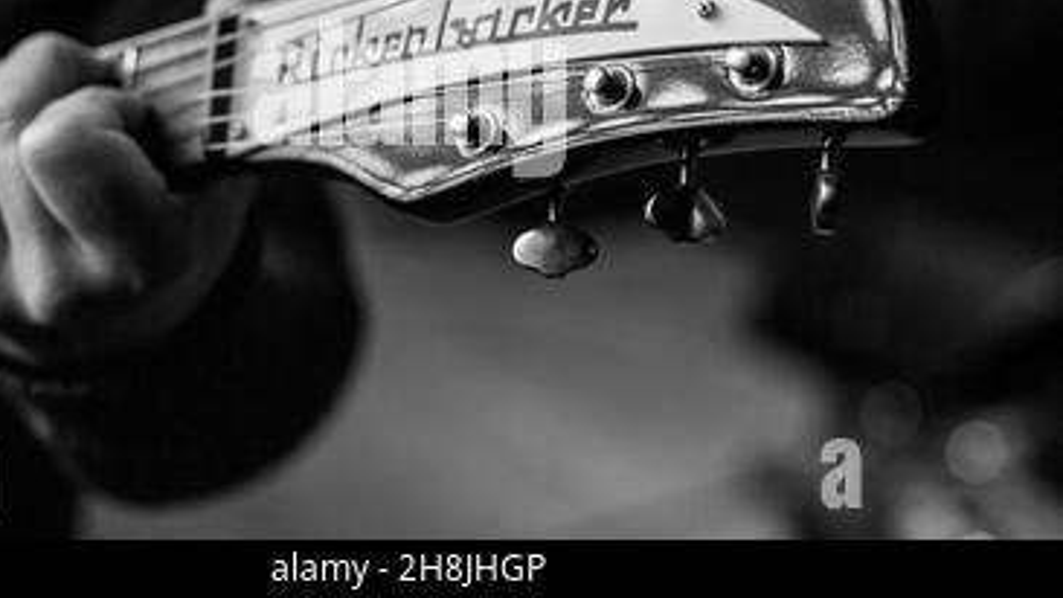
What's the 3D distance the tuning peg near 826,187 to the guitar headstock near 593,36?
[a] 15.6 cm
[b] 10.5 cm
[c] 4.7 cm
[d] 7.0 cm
d
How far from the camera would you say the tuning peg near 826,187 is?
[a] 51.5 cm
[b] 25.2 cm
a
